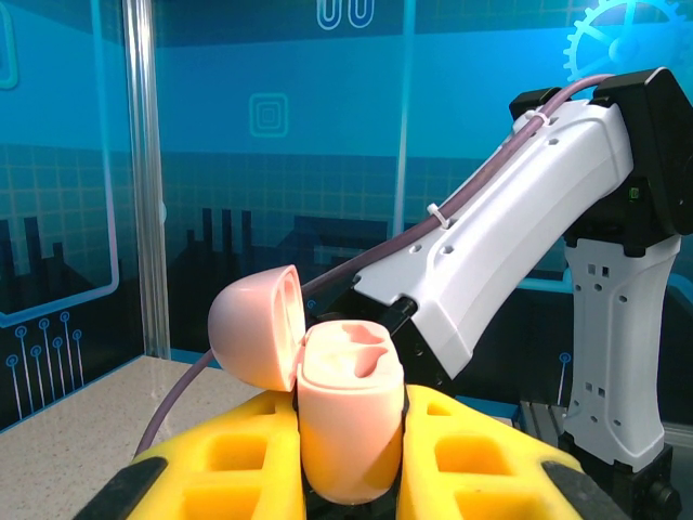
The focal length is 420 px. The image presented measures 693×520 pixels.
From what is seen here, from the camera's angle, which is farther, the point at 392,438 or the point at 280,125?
the point at 280,125

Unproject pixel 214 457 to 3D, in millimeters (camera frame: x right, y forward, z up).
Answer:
(-21, 68, -32)

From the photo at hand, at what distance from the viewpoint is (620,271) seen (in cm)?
29.9

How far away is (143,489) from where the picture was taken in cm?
5.5

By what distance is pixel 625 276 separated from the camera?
298 mm

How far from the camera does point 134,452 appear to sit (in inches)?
22.06

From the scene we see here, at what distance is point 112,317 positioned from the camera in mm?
801

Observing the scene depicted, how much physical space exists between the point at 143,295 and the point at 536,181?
0.835 m

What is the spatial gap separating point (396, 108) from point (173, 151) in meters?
0.441

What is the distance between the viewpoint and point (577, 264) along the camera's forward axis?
12.88 inches

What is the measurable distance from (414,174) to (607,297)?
43.5 cm

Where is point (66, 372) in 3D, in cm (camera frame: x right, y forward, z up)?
(-47.9, 71.4, -19.3)

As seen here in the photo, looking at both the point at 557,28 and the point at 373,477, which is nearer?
the point at 373,477

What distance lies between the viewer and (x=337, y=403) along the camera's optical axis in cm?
7.1

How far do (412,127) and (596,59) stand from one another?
0.279 meters

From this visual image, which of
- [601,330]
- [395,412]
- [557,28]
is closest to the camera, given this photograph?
[395,412]

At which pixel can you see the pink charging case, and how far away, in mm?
[347, 417], 71 mm

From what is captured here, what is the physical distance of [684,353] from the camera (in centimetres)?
63.9
